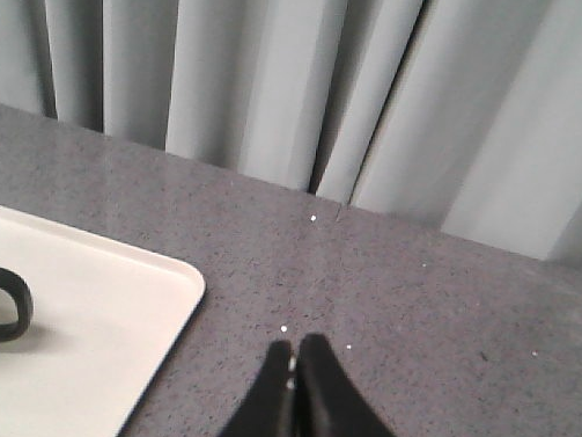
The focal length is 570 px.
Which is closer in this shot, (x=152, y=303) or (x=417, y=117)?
(x=152, y=303)

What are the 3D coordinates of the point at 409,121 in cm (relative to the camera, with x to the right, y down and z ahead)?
(12.6, -10.4, 60.9)

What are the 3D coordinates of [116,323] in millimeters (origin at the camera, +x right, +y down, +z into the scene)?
(-141, 85, 460)

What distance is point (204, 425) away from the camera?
0.402 meters

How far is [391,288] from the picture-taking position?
0.566 metres

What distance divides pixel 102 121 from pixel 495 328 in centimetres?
54.3

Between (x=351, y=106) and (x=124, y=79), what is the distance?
0.917ft

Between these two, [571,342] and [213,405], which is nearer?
[213,405]

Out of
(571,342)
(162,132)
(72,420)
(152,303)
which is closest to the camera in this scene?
(72,420)

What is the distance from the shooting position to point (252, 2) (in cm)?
61.9

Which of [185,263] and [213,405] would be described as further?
[185,263]

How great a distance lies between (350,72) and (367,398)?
0.341 meters

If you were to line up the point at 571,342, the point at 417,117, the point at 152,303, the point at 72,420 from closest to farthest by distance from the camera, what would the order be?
the point at 72,420 < the point at 152,303 < the point at 571,342 < the point at 417,117

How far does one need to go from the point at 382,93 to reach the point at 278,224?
0.178 meters

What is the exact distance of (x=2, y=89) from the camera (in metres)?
0.721

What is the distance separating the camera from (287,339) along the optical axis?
0.485m

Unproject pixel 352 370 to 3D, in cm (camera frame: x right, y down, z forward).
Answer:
(5.1, 12.5, 46.9)

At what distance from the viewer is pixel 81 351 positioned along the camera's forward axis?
1.414 ft

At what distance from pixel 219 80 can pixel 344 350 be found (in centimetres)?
35.2

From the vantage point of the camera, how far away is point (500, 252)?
25.82 inches

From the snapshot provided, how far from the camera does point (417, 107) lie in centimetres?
59.9

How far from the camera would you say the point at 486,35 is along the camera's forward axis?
56.9 centimetres

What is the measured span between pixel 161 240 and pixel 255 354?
16.4 centimetres
